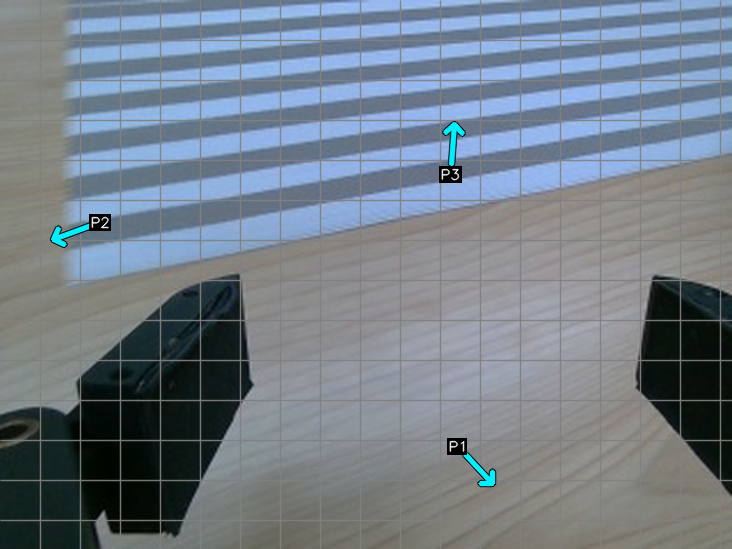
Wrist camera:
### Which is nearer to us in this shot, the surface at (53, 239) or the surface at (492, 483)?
The surface at (492, 483) sits closer.

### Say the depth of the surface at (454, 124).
Looks like 0.225 m.

